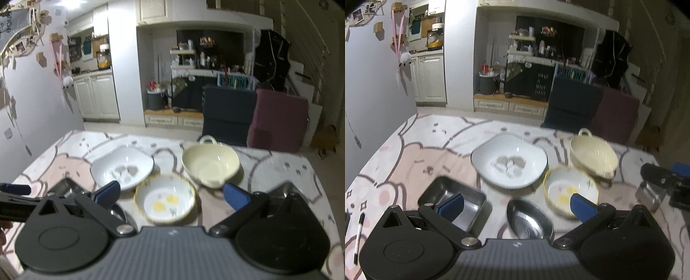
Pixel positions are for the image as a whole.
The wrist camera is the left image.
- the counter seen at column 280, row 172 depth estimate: 47.1 centimeters.
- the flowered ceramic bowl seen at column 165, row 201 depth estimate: 39.2 centimeters.
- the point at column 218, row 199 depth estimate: 39.4 centimeters.
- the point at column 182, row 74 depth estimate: 192.0 centimeters.
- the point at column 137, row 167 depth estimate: 51.5 centimeters.
